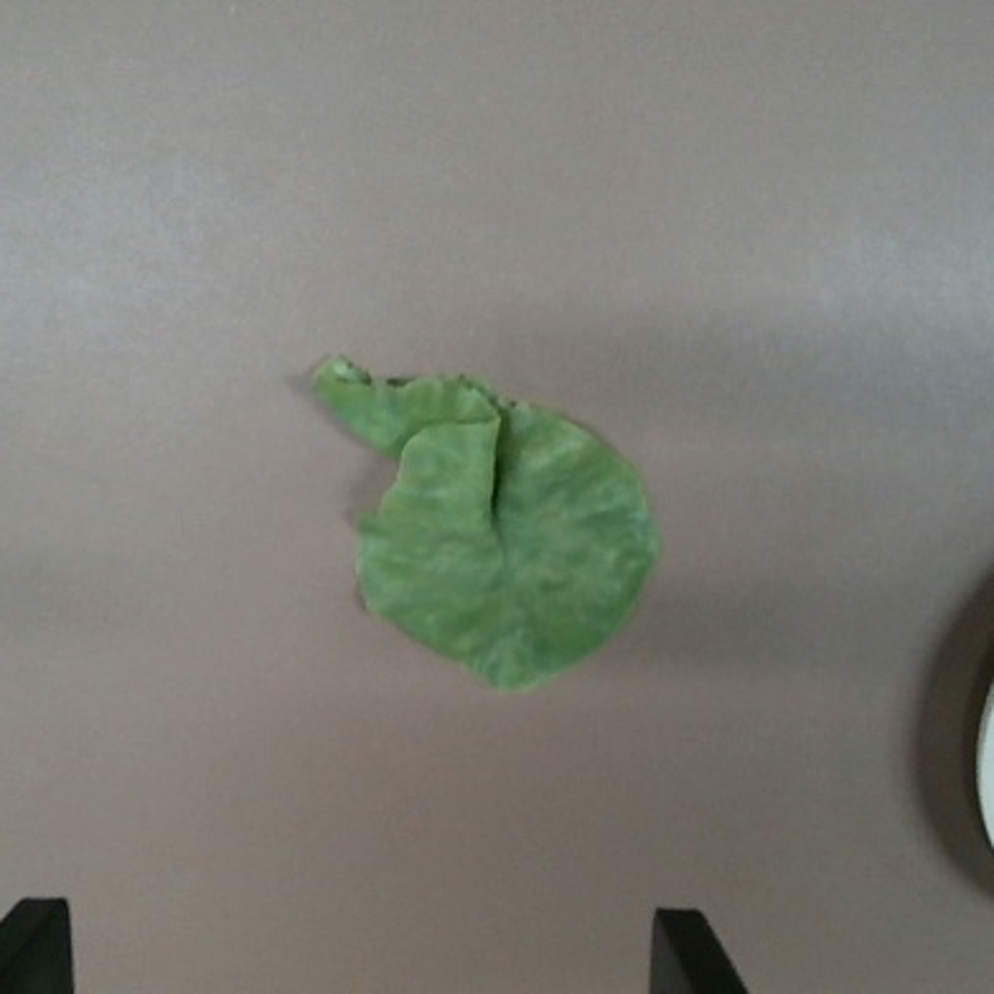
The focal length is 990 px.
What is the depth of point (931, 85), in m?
0.34
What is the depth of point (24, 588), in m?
0.38
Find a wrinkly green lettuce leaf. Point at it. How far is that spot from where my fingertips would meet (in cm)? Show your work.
Where the fingertips would meet: at (363, 955), depth ≈ 16.4 cm
Wrinkly green lettuce leaf: at (509, 545), depth ≈ 37.3 cm
Ahead = object depth − fingertip depth = 37.3 − 16.4 = 20.9 cm
Right of the fingertips ≈ 4.2 cm
Down from the fingertips ≈ -7.6 cm
Total distance = √(ahead² + right² + down²) = √(20.9² + 4.2² + (-7.6)²) = 22.6 cm
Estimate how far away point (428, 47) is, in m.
0.33
